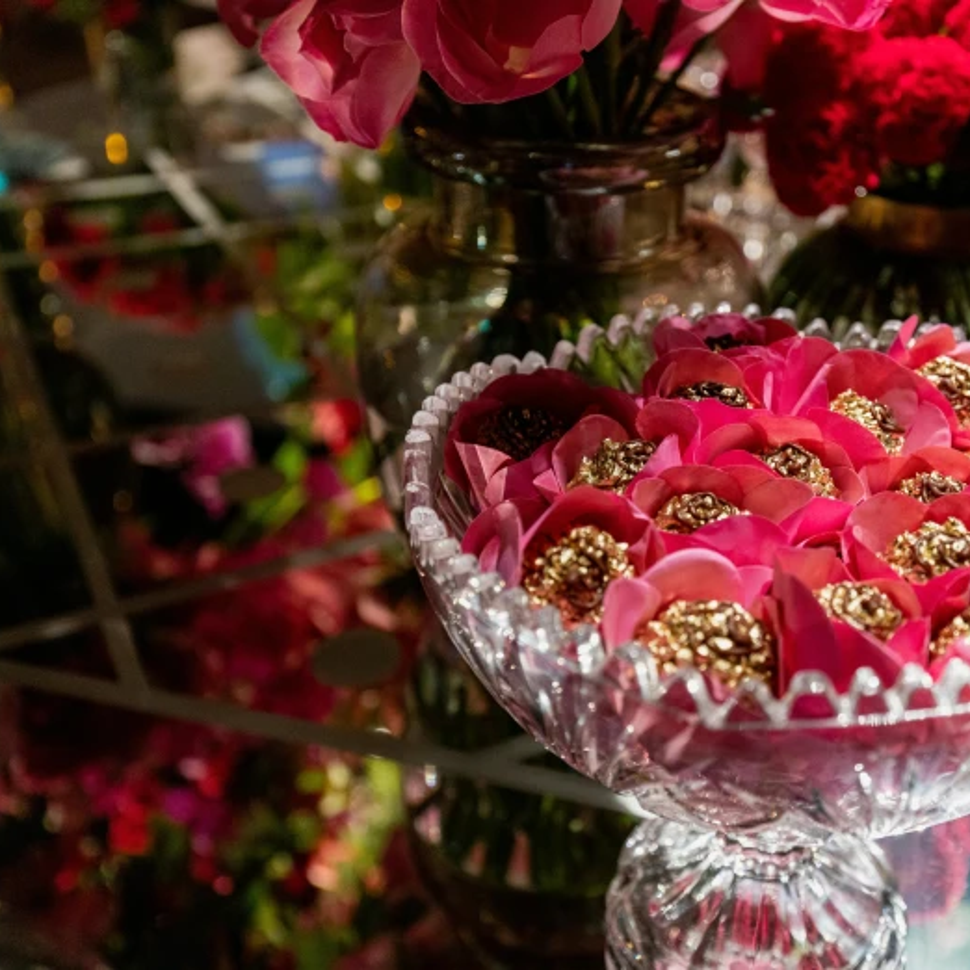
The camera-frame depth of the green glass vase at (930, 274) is 788mm.
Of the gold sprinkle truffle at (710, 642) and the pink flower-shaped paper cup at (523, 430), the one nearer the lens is the gold sprinkle truffle.
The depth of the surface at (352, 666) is 735mm.
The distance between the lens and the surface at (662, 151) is 672mm.
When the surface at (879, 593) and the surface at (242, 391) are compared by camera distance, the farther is the surface at (242, 391).
